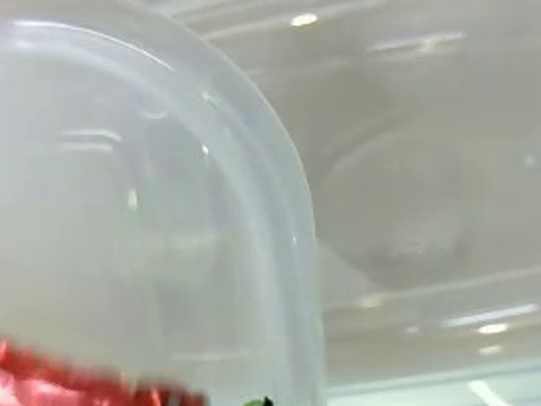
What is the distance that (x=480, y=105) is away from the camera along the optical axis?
0.306 m

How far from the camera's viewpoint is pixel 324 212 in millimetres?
324

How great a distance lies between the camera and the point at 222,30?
29.6 cm

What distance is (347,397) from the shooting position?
14.14 inches

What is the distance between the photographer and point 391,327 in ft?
1.130

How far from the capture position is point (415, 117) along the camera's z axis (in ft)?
1.013

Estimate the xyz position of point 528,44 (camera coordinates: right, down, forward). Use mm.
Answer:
(111, -71, 296)

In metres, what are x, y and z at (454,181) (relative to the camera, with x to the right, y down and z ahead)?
(0.083, -0.011, 0.318)

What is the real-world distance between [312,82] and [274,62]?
0.018 meters

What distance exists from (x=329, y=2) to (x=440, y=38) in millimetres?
49

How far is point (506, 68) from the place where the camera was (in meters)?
0.300

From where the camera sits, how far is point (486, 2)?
29.0 centimetres

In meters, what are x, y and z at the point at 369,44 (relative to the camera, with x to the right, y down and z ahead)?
(0.041, -0.067, 0.298)

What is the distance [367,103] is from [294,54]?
3.8cm

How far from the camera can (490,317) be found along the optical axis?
0.342 m
